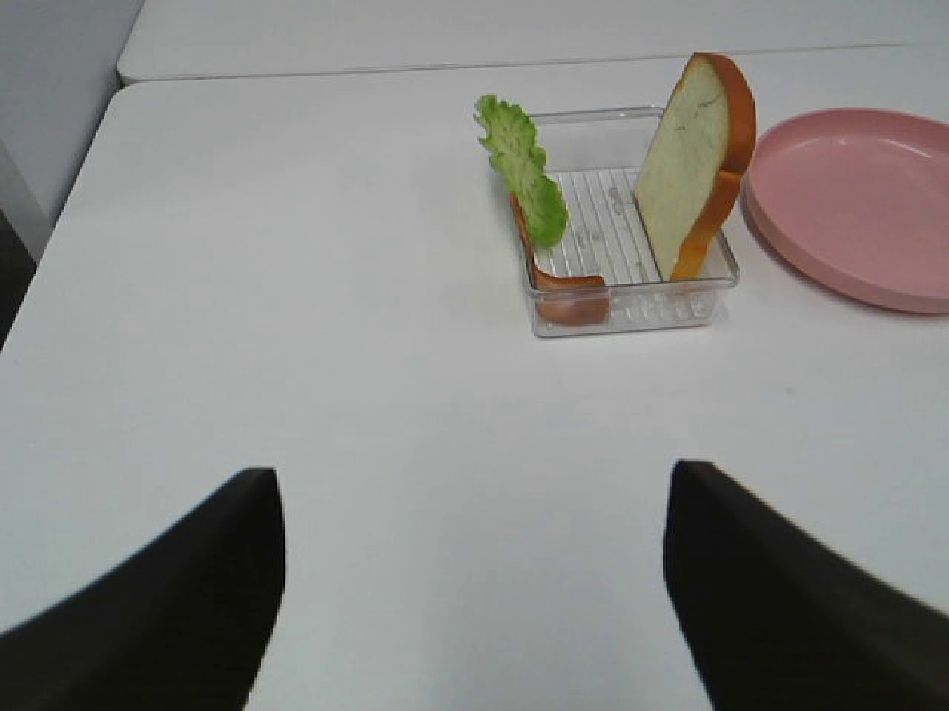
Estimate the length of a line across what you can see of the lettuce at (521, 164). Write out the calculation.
Real size ≈ 11.6 cm
Edges: (489, 95), (557, 240)
Apparent size = √((557 - 489)² + (240 - 95)²) = 160 px
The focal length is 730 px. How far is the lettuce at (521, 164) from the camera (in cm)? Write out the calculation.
Distance from the camera = focal length · real size / apparent size = 730 · 11.6 / 160 = 52.9 cm
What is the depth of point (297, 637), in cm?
36.5
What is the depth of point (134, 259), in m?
0.54
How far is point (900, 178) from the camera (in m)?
0.59
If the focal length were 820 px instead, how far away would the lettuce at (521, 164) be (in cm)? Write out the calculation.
Distance from the camera = focal length · real size / apparent size = 820 · 11.6 / 160 = 59.5 cm
